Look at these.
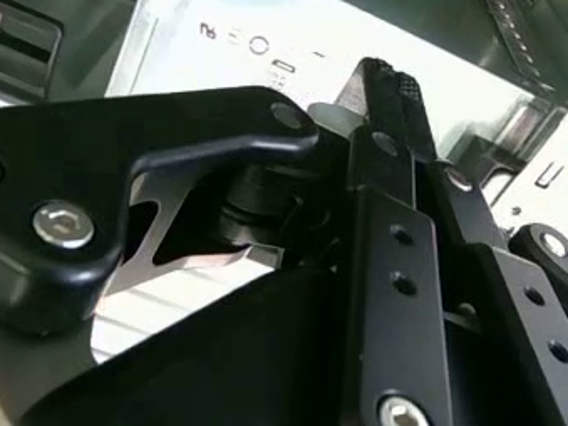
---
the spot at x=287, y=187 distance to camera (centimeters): 11.0
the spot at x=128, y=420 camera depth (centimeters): 6.4
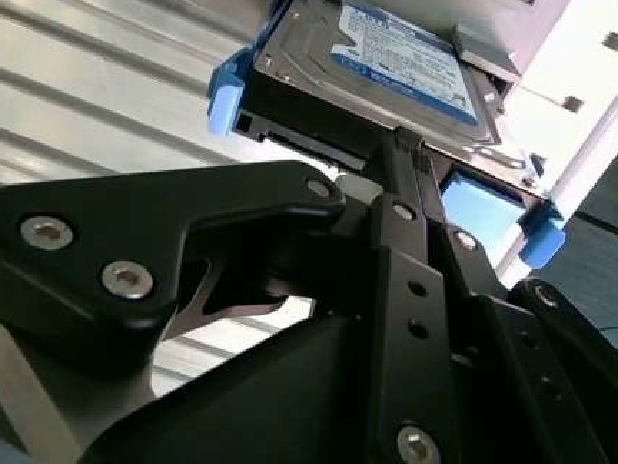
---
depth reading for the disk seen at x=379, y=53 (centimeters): 21.8
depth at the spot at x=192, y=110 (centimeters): 34.1
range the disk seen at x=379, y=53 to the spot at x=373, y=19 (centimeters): 5.0
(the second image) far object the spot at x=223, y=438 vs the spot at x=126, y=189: spot at x=126, y=189
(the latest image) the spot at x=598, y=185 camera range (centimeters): 125.1
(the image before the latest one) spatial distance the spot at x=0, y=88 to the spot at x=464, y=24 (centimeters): 16.8
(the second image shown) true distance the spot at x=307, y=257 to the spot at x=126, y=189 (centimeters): 3.6
